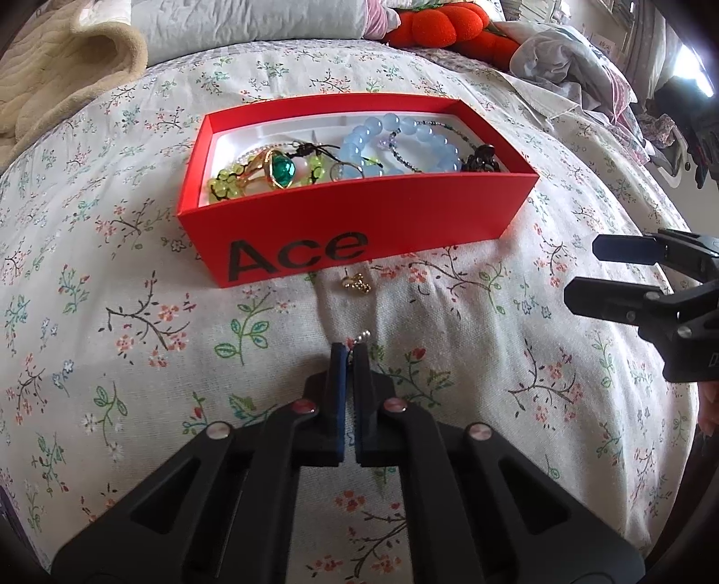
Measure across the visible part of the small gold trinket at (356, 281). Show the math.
Real size ≈ 1.4 cm
Edge pixels: (343, 277), (370, 286)
Size in pixels = √((370 − 343)² + (286 − 277)²) = 28 px
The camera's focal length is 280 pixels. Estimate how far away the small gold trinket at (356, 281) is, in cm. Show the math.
Depth = focal length × real size ÷ size in pixels = 280 × 1.4 ÷ 28 = 14.0 cm
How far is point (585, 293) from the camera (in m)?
0.09
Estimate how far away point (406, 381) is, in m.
0.12
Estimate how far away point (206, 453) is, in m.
0.05
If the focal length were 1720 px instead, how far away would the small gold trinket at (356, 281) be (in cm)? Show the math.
Depth = focal length × real size ÷ size in pixels = 1720 × 1.4 ÷ 28 = 86.0 cm
